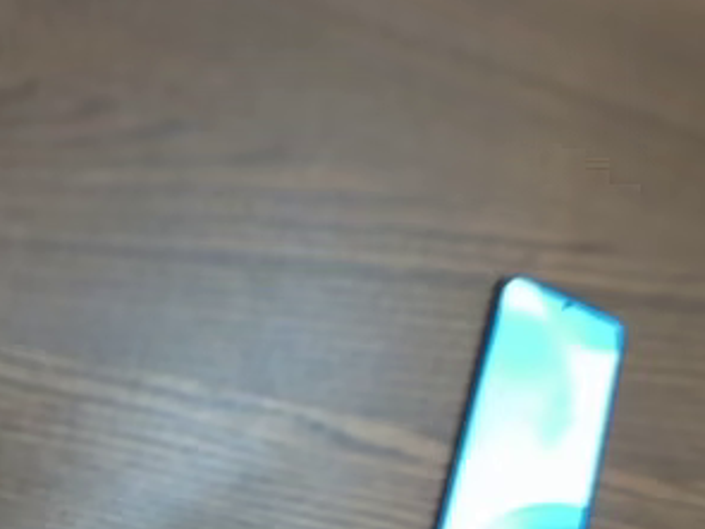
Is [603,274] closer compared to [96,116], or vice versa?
[96,116]

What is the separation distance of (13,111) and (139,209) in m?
0.068

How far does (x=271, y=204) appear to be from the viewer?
0.372 metres

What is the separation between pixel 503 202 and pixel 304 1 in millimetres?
147

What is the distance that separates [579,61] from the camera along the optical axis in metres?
0.463

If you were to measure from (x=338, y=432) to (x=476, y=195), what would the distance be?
0.147 meters

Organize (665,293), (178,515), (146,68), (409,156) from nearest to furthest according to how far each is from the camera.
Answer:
(178,515)
(146,68)
(409,156)
(665,293)

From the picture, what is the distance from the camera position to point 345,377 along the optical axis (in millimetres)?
361

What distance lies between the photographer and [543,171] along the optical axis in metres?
0.432

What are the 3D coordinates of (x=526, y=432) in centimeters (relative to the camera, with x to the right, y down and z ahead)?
(8.5, 8.2, 37.6)

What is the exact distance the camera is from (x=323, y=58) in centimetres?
40.4

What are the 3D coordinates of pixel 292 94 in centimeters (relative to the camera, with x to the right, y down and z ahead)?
(-2.9, -8.4, 39.2)

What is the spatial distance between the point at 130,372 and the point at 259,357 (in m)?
0.057

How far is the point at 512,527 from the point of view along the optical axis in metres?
0.360

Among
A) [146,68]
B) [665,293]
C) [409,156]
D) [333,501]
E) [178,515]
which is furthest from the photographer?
[665,293]

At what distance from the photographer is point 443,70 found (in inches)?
16.85

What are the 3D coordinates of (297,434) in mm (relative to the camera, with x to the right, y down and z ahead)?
(-25, 77, 346)

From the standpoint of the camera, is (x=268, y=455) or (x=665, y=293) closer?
(x=268, y=455)

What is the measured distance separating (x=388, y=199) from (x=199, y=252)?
100 millimetres

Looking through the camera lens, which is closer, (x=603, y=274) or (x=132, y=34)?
(x=132, y=34)

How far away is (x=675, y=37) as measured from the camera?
496 mm

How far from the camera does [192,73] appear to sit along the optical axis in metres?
0.377

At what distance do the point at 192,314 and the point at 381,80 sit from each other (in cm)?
16.1
